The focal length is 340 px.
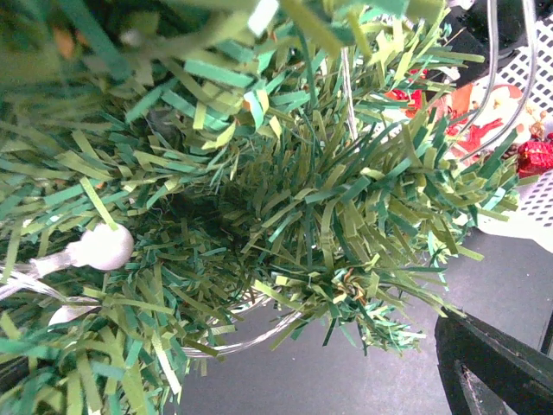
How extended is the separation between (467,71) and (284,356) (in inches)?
13.57

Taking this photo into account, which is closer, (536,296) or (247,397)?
(247,397)

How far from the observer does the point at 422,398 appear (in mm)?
348

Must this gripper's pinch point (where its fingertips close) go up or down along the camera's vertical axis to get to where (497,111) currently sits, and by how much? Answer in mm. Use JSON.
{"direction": "up", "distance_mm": 156}

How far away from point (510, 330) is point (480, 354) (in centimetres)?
38.7

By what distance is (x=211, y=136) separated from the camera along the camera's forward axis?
0.211 feet

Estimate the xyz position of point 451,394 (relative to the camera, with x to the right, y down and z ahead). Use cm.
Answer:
(4.4, 4.7, 8.5)

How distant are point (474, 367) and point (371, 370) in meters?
0.31

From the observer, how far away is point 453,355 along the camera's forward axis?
8.4cm

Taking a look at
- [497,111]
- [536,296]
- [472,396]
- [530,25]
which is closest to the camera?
[472,396]

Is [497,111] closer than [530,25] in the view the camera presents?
No

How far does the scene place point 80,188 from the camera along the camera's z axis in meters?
0.07

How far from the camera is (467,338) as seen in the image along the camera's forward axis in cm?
7.8

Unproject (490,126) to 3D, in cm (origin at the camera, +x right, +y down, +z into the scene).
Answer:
(26.3, -10.2, 41.7)

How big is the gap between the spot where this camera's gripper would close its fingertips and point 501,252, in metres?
0.41

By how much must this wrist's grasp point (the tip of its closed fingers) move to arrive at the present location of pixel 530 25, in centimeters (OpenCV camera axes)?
(22.3, -19.6, 20.2)

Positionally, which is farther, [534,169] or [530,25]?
[534,169]

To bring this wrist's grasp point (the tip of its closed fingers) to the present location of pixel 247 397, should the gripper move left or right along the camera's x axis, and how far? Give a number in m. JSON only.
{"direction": "left", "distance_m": 0.031}

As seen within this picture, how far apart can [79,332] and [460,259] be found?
411 millimetres

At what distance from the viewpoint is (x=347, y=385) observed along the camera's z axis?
0.34m

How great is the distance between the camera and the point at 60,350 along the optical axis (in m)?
0.07

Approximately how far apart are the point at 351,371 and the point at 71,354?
0.33 m

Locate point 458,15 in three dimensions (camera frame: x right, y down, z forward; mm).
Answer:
(170, -183, 316)

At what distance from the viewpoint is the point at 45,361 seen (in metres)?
0.07

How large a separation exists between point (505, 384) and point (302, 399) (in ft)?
1.03

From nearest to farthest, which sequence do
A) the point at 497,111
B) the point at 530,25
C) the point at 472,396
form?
the point at 472,396
the point at 530,25
the point at 497,111

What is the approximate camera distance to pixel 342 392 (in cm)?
34.3
